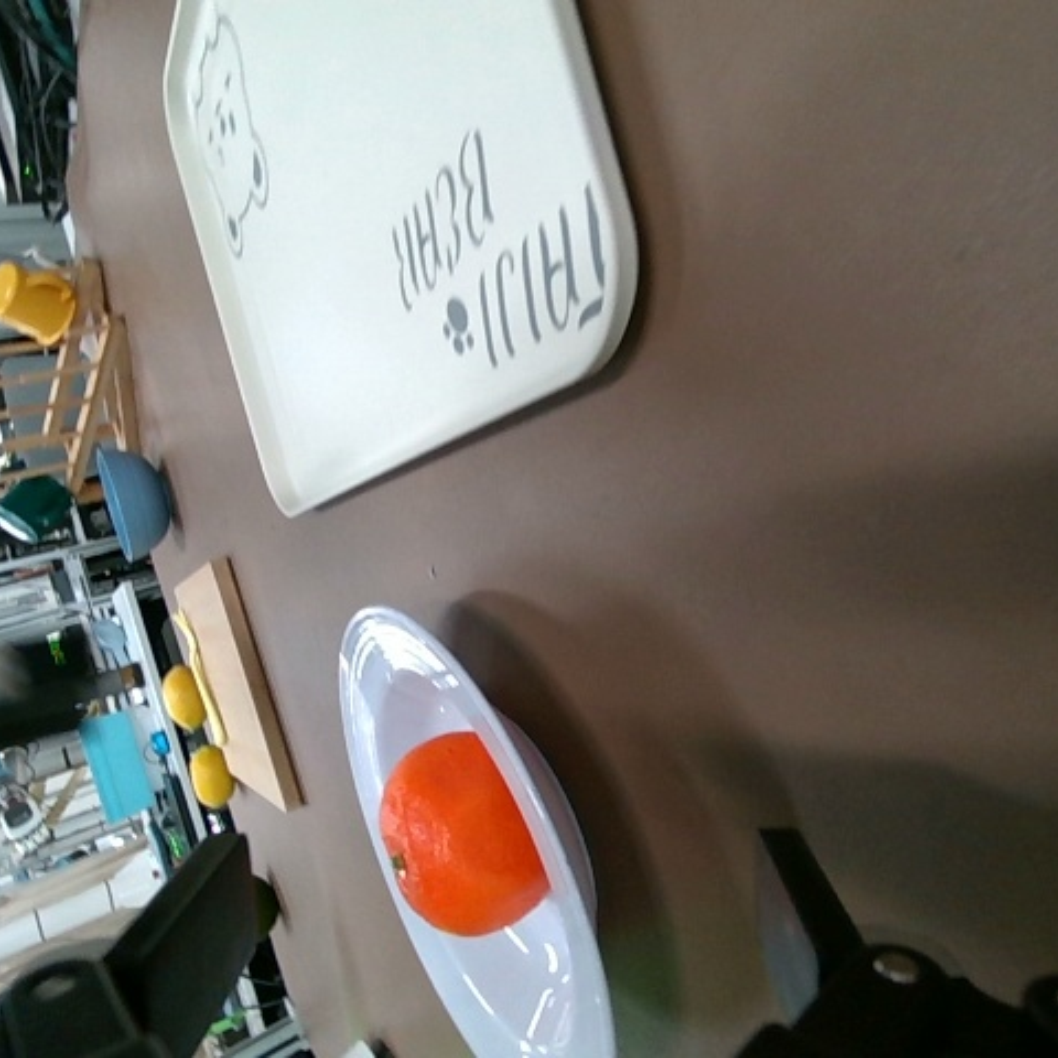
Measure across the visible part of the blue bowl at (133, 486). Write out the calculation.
True size ≈ 11.5 cm
Edges: (125, 453), (150, 549)
Size in the image = sqrt((150 - 125)^2 + (549 - 453)^2) = 99 px
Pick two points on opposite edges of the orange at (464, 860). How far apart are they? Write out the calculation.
True size ≈ 7.1 cm
Edges: (414, 750), (496, 928)
Size in the image = sqrt((496 - 414)^2 + (928 - 750)^2) = 196 px
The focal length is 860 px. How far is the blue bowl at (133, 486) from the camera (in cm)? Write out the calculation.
Depth = focal length * true size / size in the image = 860 * 11.5 / 99 = 99.9 cm
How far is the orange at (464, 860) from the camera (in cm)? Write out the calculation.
Depth = focal length * true size / size in the image = 860 * 7.1 / 196 = 31.2 cm
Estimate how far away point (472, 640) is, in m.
0.365
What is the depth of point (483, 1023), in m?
0.381
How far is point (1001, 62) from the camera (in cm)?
13.3
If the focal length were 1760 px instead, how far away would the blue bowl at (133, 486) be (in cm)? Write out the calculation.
Depth = focal length * true size / size in the image = 1760 * 11.5 / 99 = 204.4 cm
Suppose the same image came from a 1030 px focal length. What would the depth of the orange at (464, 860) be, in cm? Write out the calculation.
Depth = focal length * true size / size in the image = 1030 * 7.1 / 196 = 37.3 cm
